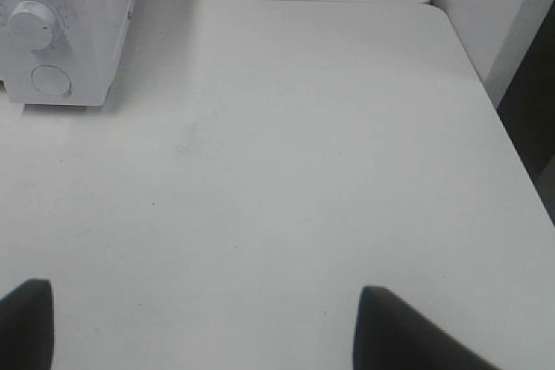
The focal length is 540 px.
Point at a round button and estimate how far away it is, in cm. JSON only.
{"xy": [32, 22], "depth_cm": 44.5}
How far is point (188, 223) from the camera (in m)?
0.451
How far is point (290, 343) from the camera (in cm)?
38.1
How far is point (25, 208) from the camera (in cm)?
46.2
